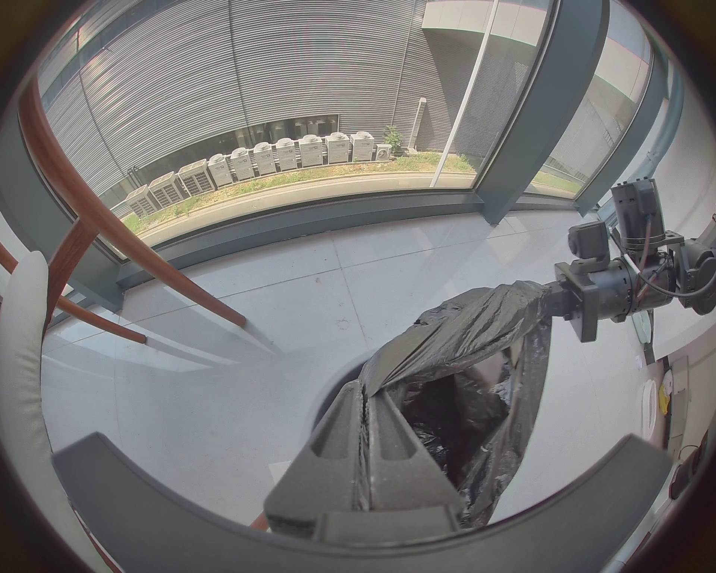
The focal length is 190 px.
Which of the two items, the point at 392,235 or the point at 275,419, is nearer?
the point at 275,419

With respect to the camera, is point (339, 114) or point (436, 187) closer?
point (339, 114)

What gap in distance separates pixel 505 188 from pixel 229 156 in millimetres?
896

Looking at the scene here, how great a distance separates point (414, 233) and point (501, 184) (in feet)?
1.377

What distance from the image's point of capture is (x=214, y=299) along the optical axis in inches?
12.27

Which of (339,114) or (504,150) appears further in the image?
(504,150)

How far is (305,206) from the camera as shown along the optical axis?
1.841ft

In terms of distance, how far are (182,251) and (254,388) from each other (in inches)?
17.56

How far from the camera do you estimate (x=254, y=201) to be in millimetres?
502

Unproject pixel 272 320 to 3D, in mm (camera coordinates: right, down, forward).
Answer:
(-207, 81, 443)

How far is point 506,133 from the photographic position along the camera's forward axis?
1.526ft

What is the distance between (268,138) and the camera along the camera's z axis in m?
0.373

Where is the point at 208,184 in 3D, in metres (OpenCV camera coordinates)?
(-0.401, -0.274, 0.402)

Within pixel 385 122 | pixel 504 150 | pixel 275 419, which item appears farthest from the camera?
pixel 504 150

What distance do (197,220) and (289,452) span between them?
2.172ft

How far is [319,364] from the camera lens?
40.8 cm

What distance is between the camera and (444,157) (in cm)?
55.6

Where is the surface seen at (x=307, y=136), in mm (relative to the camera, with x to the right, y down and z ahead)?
(-125, -377, 403)

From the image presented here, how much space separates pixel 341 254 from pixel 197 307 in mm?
431

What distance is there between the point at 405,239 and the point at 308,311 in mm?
373

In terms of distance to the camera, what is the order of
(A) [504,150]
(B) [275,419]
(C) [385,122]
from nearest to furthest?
(B) [275,419], (C) [385,122], (A) [504,150]

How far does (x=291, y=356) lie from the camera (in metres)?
0.410

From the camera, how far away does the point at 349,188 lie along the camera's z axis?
58.0cm
